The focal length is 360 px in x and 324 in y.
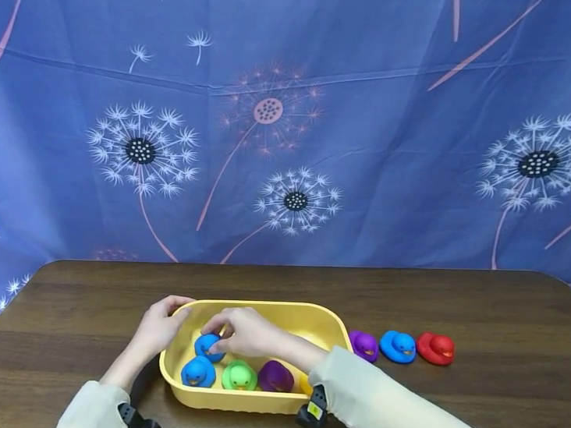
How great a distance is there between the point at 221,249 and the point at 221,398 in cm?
33.1

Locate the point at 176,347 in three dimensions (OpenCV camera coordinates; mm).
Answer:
(-160, 220, 512)

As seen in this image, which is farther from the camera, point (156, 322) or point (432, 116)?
point (432, 116)

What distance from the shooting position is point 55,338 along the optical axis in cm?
51.1

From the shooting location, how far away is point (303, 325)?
22.06 inches

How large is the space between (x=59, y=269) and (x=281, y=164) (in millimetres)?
512

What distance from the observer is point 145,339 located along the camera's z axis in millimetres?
430

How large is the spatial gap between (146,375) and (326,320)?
27.1cm

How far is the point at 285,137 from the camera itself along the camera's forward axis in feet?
1.882

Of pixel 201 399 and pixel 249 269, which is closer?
pixel 201 399

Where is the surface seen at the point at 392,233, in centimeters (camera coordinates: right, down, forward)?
(19.1, 4.1, 71.6)

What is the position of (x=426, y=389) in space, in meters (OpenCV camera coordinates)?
(0.185, 0.262, 0.528)

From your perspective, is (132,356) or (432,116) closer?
(132,356)

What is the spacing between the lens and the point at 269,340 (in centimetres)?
42.1

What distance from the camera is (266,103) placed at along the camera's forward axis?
0.532 m

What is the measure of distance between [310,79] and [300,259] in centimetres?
37.9

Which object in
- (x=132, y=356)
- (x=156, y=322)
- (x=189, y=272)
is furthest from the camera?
(x=189, y=272)

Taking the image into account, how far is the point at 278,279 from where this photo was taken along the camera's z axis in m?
0.722

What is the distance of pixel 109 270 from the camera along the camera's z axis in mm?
691

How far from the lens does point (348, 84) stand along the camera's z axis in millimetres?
538

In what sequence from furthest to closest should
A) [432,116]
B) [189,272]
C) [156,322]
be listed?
1. [189,272]
2. [432,116]
3. [156,322]

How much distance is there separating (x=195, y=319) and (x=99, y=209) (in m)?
0.289

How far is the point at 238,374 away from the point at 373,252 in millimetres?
397
